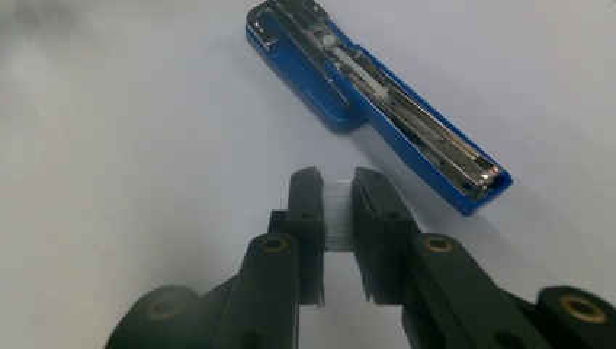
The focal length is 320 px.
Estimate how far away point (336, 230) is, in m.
0.092
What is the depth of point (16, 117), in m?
0.238
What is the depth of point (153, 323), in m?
0.054
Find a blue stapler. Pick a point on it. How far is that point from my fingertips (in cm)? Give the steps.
Where the fingertips would meet: at (332, 192), depth: about 11.2 cm
Blue stapler: at (340, 79), depth: about 17.8 cm
Forward = object depth - fingertip depth = 17.8 - 11.2 = 6.6 cm
Right of the fingertips: about 1.0 cm
Down from the fingertips: about -6.0 cm
Total distance = sqrt(forward^2 + right^2 + down^2) = sqrt(6.6^2 + 1.0^2 + (-6.0)^2) = 9.0 cm
